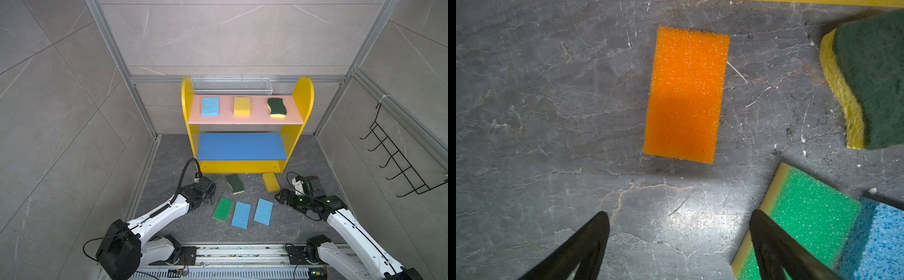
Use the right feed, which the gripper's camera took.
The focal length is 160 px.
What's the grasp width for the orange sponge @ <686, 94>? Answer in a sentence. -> I'd say 6.8 centimeters.
